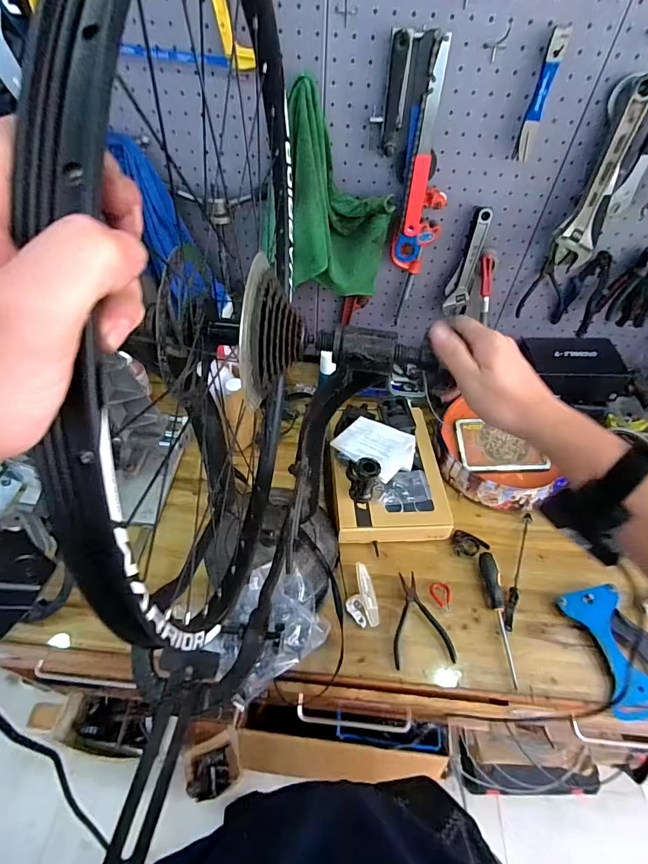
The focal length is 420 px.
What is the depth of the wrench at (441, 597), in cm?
75.8
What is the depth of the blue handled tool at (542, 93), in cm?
69.3
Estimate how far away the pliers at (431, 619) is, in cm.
72.3
